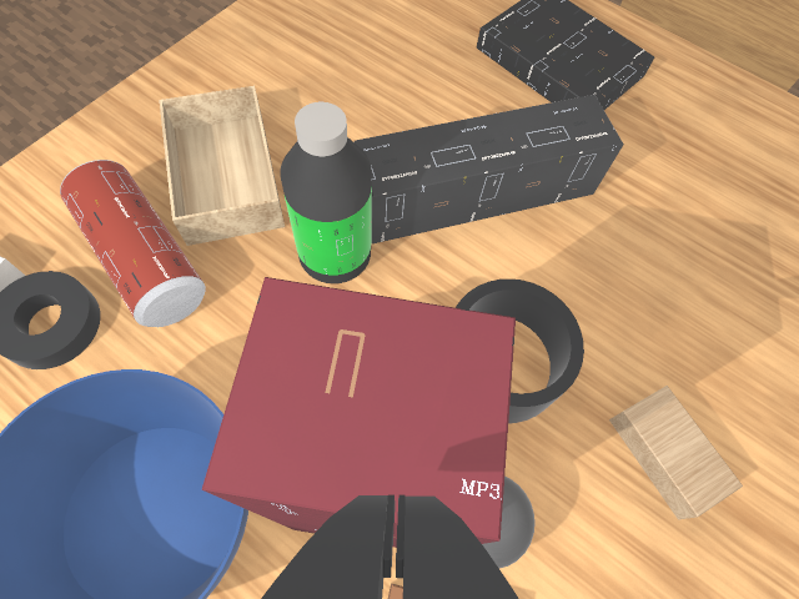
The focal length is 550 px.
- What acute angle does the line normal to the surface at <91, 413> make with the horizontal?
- Approximately 13°
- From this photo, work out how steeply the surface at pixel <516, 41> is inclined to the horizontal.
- Approximately 1°
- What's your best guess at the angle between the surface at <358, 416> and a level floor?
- Approximately 0°
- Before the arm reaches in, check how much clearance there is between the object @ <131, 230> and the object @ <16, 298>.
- Approximately 2 cm
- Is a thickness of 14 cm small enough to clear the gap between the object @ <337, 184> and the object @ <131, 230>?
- Nope
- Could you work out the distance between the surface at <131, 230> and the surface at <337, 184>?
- Approximately 16 cm
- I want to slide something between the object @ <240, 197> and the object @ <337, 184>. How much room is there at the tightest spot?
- Approximately 2 cm
